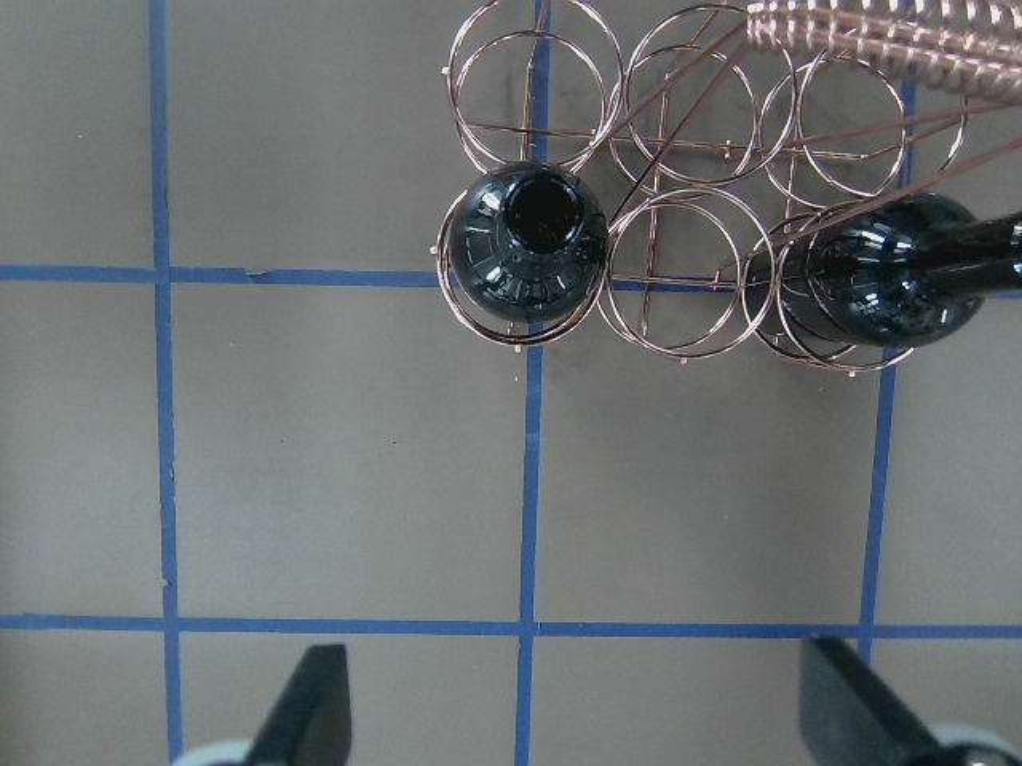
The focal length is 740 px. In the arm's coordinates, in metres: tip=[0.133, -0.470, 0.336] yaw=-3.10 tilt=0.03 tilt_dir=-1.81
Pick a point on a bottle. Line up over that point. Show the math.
Bottle: pixel (527, 224)
Spot straight below the gripper: (529, 438)
Offset right in the picture ≈ -0.005 m
Offset up in the picture ≈ 0.104 m
Picture right, in the arm's axes = (cos(yaw), sin(yaw)) = (cos(-3.10), sin(-3.10)) = (-0.999, -0.042)
Picture up, in the arm's axes = (-sin(yaw), cos(yaw)) = (0.042, -0.999)
Move = offset right × picture right + offset up × picture up = -0.005 × (-0.999, -0.042) + 0.104 × (0.042, -0.999) = (0.009, -0.104) m
Goal = tip + move = (0.133, -0.470) + (0.009, -0.104) = (0.142, -0.574) m
Length of the move = √(0.009² + (-0.104)²) = 0.104 m
Already lined up (within 0.02 m)? 0.104 ≥ 0.02, so no
